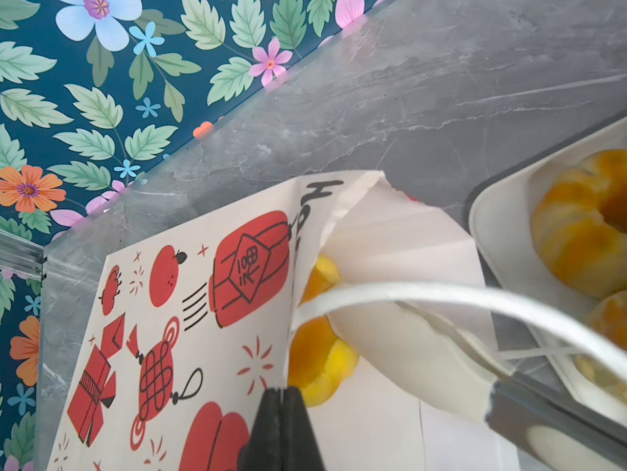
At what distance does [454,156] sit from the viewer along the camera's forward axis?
32.6 cm

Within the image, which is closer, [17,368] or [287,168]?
[287,168]

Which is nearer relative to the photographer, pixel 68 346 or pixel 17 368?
pixel 68 346

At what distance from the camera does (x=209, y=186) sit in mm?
421

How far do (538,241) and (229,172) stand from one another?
1.044 feet

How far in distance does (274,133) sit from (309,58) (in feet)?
0.42

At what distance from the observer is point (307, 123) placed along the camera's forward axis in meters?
0.40

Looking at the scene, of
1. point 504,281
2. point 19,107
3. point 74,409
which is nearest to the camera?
point 74,409

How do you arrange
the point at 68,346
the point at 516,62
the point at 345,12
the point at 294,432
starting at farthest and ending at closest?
the point at 345,12, the point at 68,346, the point at 516,62, the point at 294,432

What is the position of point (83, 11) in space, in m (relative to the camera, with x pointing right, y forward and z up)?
(-0.241, 0.328, 0.220)

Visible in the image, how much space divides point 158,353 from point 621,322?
251 mm

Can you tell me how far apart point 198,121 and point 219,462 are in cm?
44.5

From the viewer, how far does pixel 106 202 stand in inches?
19.91

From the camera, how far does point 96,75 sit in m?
0.38

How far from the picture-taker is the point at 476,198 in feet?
0.96

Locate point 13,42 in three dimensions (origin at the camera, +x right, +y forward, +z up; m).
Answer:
(-0.312, 0.321, 0.187)

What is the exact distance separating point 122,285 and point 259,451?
0.634ft

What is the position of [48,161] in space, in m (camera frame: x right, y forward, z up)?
(-0.355, 0.427, 0.093)

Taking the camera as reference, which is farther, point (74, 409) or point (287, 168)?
point (287, 168)

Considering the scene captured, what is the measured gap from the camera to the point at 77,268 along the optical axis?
454 mm

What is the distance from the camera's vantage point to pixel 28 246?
512mm

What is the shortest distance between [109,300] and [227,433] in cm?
15.9

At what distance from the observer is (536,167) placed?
0.952ft
